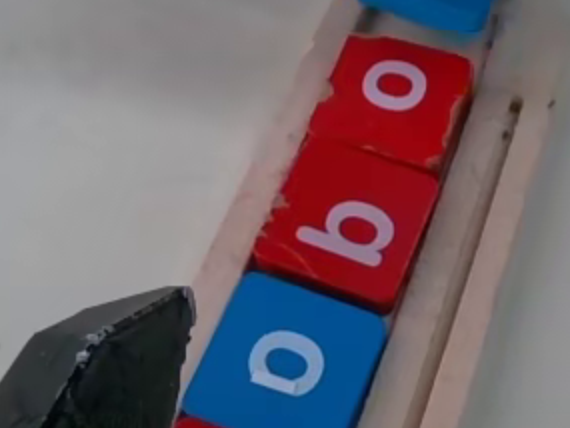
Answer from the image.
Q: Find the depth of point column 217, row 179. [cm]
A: about 18.1 centimeters
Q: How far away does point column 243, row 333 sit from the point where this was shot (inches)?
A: about 6.0 inches
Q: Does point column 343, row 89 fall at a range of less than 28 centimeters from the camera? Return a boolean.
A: true
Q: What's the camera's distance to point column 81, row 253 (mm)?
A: about 175 millimeters
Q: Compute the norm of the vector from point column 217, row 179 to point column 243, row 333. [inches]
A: about 1.7 inches
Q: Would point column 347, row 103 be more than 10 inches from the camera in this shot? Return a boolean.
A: false
